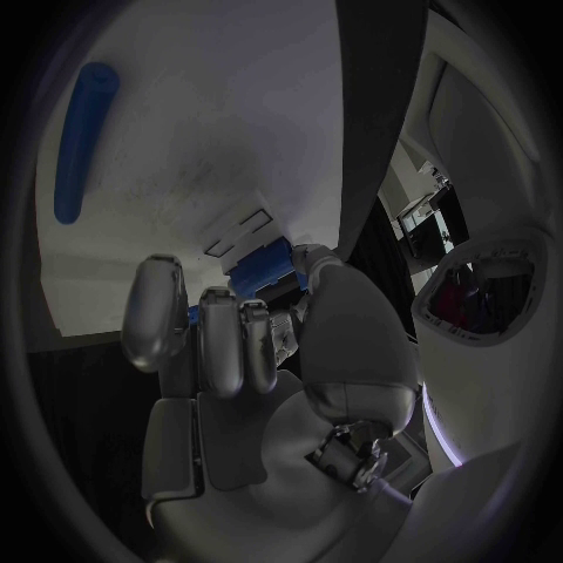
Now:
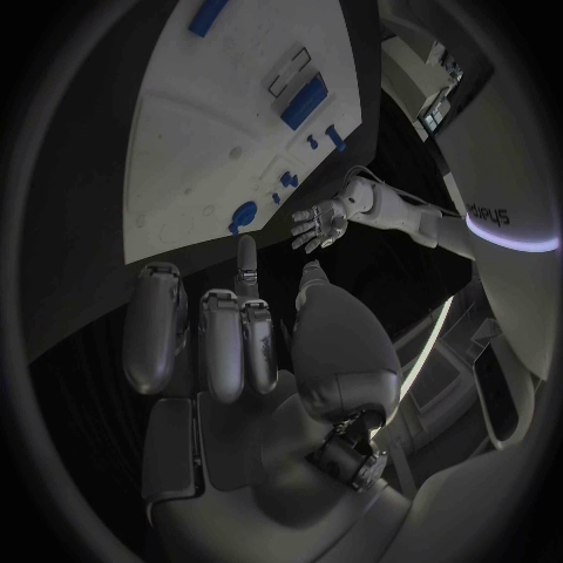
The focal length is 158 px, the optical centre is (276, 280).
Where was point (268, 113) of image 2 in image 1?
[211, 259]
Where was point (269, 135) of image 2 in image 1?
[215, 272]
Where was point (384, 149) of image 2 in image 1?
[359, 242]
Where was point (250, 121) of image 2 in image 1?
[188, 266]
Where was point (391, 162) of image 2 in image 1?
[364, 256]
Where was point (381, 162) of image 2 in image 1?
[355, 254]
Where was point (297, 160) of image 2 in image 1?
hidden
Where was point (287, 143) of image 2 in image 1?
hidden
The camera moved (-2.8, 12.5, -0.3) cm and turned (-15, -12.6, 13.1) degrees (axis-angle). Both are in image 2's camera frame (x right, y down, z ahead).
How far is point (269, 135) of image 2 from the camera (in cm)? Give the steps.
Same point in image 1: (215, 272)
Lens distortion: too large to triangulate
Depth by eye ~ 19.3 cm
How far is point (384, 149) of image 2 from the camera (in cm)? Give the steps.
Same point in image 1: (359, 242)
Lens distortion: too large to triangulate
Depth by eye ~ 95.8 cm
